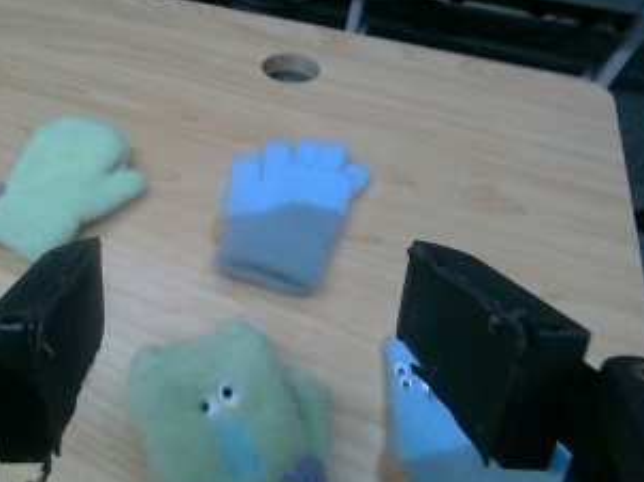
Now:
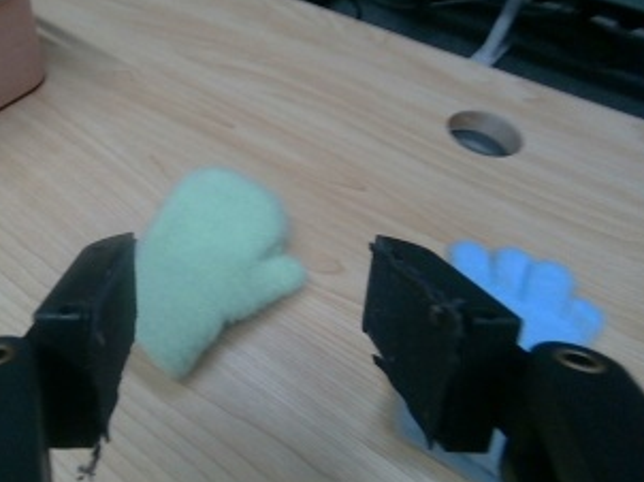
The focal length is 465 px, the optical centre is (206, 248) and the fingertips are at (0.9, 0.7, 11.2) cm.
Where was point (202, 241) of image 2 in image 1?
[57, 169]
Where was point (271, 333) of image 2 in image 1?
[124, 228]
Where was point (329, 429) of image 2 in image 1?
[171, 282]
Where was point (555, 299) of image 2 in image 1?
[334, 166]
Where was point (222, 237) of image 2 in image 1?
[74, 163]
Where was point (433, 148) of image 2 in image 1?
[251, 83]
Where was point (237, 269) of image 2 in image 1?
[88, 184]
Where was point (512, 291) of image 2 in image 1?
[306, 166]
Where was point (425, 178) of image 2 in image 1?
[244, 105]
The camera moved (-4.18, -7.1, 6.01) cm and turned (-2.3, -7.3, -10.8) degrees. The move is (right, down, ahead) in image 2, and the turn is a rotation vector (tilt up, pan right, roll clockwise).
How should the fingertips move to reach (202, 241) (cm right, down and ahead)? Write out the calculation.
In image 1: (57, 169)
Lens distortion: small
Corrected for the turn = (57, 169) rotated by (2.3, 7.3, 10.8) degrees = (137, 132)
Parallax in y = 132 − 241 = -109 px
Pixels from centre = 132 − 248 = -116 px
Depth = (focal length × move down − pixels from centre × move ahead) ÷ parallax = (465 × (-7.1) − (-116) × 6.01) ÷ (-109) = (-3301.5 − (-697.16)) ÷ (-109) = -2604.34 ÷ (-109) = 23.9 cm
Right of the camera = (x − centre x) × depth ÷ focal length = (202 − 206) × 23.9 ÷ 465 = -0.2 cm
Down from the camera = (y − centre y) × depth ÷ focal length = (241 − 248) × 23.9 ÷ 465 = -0.4 cm
From the fingertips = (right, down, depth) − fingertips = (-0.2, -0.4, 23.9) − (0.9, 0.7, 11.2) = (-1.1, -1.1, 12.7) cm
If I closed now, would that point be between the fingertips? no
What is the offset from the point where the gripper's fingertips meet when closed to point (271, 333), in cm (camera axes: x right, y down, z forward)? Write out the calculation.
In image 1: (124, 228)
Lens distortion: small
Corrected for the turn = (124, 228) rotated by (2.3, 7.3, 10.8) degrees = (190, 200)
Parallax in y = 200 − 333 = -133 px
Pixels from centre = 200 − 248 = -48 px
Depth = (focal length × move down − pixels from centre × move ahead) ÷ parallax = (465 × (-7.1) − (-48) × 6.01) ÷ (-133) = (-3301.5 − (-288.48)) ÷ (-133) = -3013.02 ÷ (-133) = 22.7 cm
Right of the camera = (x − centre x) × depth ÷ focal length = (271 − 206) × 22.7 ÷ 465 = 3.2 cm
Down from the camera = (y − centre y) × depth ÷ focal length = (333 − 248) × 22.7 ÷ 465 = 4.1 cm
From the fingertips = (right, down, depth) − fingertips = (3.2, 4.1, 22.7) − (0.9, 0.7, 11.2) = (2.3, 3.4, 11.5) cm
If I closed now, would that point be between the fingertips? no
